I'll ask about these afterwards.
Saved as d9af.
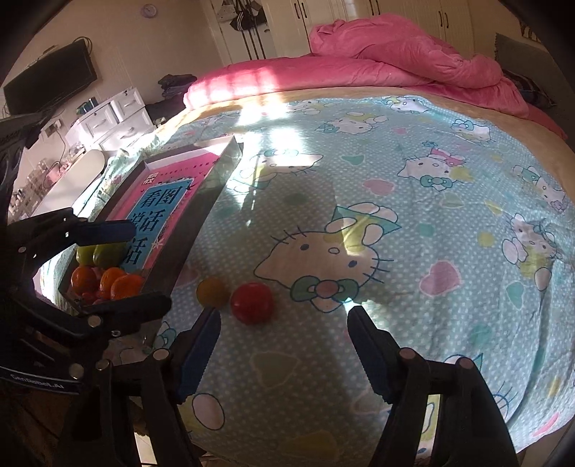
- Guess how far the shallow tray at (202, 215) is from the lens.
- About 23.6 cm
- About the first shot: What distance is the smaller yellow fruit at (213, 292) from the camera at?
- About 16.5 cm
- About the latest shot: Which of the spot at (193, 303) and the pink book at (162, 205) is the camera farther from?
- The pink book at (162, 205)
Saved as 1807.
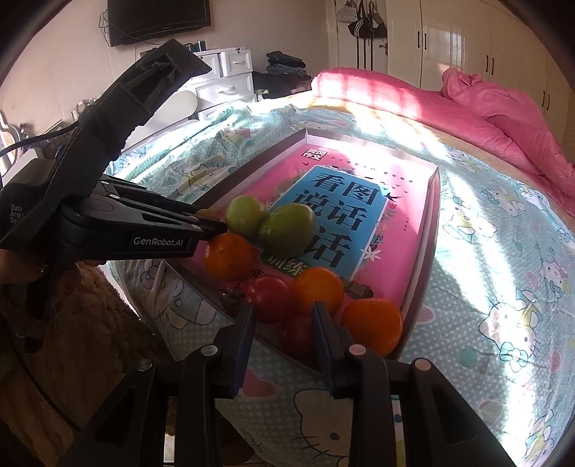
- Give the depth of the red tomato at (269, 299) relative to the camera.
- About 12.8 cm
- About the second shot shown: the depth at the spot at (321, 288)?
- About 14.2 cm
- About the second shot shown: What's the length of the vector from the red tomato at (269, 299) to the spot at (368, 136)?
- About 41.9 cm
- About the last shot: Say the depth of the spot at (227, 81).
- About 109.9 cm
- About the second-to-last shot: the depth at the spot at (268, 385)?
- About 12.5 cm
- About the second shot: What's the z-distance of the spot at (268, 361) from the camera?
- About 14.7 cm
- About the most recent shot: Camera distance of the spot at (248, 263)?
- About 16.8 cm
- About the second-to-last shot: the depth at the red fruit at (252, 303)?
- About 14.7 cm
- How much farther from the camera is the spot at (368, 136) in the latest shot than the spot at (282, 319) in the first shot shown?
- 23.9 cm
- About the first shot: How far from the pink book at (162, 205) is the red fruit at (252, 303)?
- About 22.4 cm
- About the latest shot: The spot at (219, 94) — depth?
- About 111.4 cm
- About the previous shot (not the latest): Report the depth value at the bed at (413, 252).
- About 15.8 cm
